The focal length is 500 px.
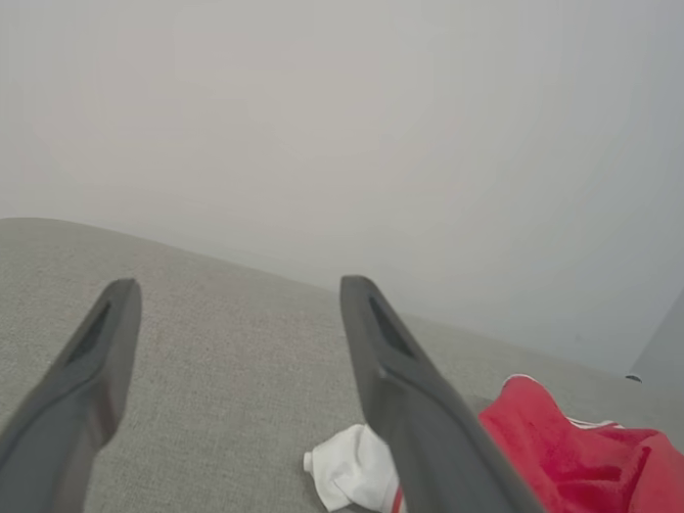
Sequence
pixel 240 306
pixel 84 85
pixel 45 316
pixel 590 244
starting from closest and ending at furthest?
pixel 45 316
pixel 240 306
pixel 84 85
pixel 590 244

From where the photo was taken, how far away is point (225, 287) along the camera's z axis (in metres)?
0.466

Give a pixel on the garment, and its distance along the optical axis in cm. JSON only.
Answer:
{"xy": [597, 490], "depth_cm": 31.3}

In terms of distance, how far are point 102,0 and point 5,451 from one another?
678mm

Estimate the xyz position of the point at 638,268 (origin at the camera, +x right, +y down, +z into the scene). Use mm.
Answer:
(406, 13, 779)

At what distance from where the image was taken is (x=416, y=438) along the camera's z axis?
2.86 inches

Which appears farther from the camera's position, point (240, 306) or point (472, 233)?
point (472, 233)

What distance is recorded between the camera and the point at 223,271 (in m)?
0.497

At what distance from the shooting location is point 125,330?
86 millimetres

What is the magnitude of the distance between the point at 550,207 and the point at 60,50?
0.696 metres

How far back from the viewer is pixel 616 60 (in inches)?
25.66

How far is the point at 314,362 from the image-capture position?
0.400 metres

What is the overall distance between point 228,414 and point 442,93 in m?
0.496

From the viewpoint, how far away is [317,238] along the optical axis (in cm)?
74.0

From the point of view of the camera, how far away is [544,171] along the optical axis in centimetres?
71.0

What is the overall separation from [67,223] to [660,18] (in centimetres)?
73.1

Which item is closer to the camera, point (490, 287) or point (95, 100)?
point (95, 100)

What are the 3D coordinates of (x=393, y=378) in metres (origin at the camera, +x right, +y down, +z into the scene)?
(0.007, 0.018, 0.079)
